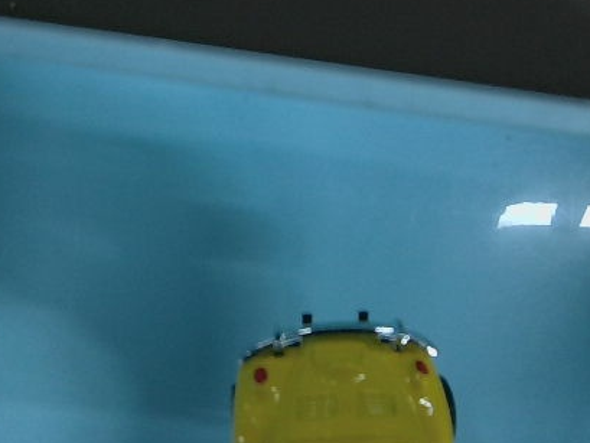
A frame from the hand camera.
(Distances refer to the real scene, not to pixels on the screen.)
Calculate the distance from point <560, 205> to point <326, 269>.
Roughly 0.073m in a straight line.
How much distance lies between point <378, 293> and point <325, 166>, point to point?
roughly 0.044m
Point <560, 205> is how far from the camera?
Looks like 0.202m.
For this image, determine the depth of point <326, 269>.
Looks like 0.207m.
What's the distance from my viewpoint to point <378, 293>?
That's 0.210m.
